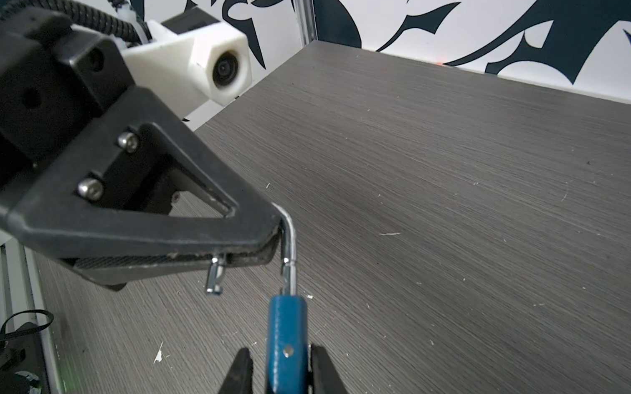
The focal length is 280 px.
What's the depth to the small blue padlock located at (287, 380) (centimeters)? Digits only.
7.6
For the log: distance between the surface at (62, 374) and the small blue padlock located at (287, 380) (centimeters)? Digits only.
38.8
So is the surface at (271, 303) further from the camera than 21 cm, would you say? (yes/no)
no
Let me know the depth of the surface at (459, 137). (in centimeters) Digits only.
42.3
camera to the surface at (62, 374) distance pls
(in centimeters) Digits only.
29.1
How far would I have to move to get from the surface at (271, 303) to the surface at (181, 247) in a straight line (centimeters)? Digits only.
3.4
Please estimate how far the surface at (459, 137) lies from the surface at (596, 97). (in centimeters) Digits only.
18.0
